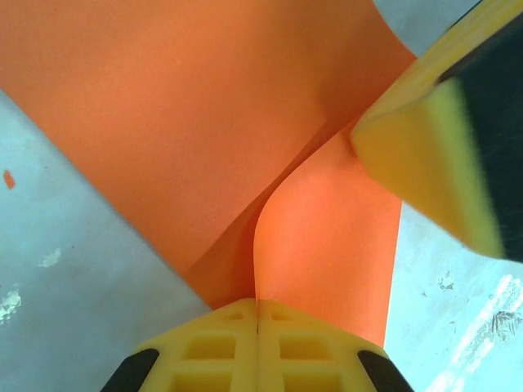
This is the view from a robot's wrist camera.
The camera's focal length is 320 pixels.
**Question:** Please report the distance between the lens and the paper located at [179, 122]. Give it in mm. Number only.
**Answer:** 83

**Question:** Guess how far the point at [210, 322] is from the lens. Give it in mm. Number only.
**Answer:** 77

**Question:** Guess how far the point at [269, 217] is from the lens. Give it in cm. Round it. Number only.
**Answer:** 9

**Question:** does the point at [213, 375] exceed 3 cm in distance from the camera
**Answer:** Yes.

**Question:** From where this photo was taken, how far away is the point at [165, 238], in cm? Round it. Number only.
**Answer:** 8

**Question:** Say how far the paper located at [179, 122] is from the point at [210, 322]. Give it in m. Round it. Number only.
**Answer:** 0.05

